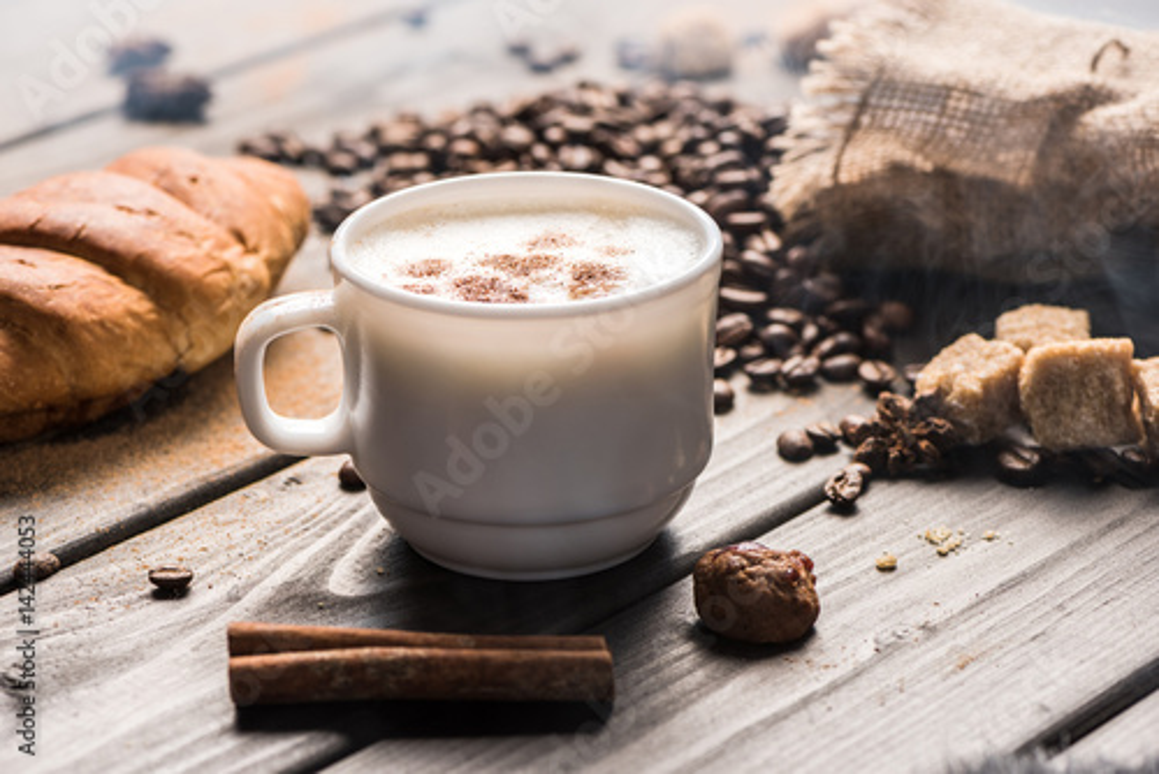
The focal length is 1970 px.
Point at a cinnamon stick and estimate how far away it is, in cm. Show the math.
Location: (420, 675)
Edge pixels: (230, 675), (610, 675)
Span in pixels = 610 - 230 = 380 px
True span ≈ 7.9 cm
Depth = focal length · true span / span in pixels = 1970 · 7.9 / 380 = 41.0 cm
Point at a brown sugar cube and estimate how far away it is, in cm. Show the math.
Location: (1081, 395)
Edge pixels: (1018, 383), (1132, 404)
Span in pixels = √((1132 - 1018)² + (404 - 383)²) = 116 px
True span ≈ 2.9 cm
Depth = focal length · true span / span in pixels = 1970 · 2.9 / 116 = 49.2 cm
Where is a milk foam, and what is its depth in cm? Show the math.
Location: (527, 253)
Edge pixels: (351, 253), (698, 249)
Span in pixels = √((698 - 351)² + (253 - 249)²) = 347 px
True span ≈ 7.9 cm
Depth = focal length · true span / span in pixels = 1970 · 7.9 / 347 = 44.9 cm
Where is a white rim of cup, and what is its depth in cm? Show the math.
Location: (525, 311)
Edge pixels: (330, 256), (719, 251)
Span in pixels = √((719 - 330)² + (256 - 251)²) = 389 px
True span ≈ 8.5 cm
Depth = focal length · true span / span in pixels = 1970 · 8.5 / 389 = 43.0 cm
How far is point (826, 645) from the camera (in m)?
0.427
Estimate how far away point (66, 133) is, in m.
0.722
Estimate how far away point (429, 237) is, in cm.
45.8
